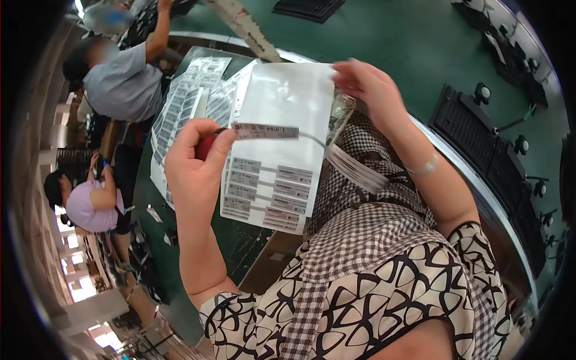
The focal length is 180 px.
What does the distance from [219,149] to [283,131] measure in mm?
65

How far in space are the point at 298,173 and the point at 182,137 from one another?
0.718 ft

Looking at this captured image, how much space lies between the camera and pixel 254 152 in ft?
1.191

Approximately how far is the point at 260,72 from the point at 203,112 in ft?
0.563

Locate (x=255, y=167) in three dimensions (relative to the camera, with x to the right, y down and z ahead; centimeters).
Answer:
(-7.7, -2.5, 36.2)

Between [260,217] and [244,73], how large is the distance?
1.081 feet

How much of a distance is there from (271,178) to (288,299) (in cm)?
22.3

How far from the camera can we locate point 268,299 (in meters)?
0.199

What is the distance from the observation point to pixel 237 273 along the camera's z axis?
0.389 meters

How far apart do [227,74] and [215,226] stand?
38.0 cm

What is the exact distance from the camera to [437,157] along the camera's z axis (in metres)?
0.200

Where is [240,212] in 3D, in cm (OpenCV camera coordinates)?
(-11.6, 7.0, 37.8)

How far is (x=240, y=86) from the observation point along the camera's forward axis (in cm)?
37.4

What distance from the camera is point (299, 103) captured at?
1.087 feet

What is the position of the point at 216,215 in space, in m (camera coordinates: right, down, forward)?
(-0.180, 0.083, 0.398)

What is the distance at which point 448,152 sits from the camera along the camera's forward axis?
278mm

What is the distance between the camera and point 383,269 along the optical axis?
0.526ft

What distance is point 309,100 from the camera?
32.5 cm
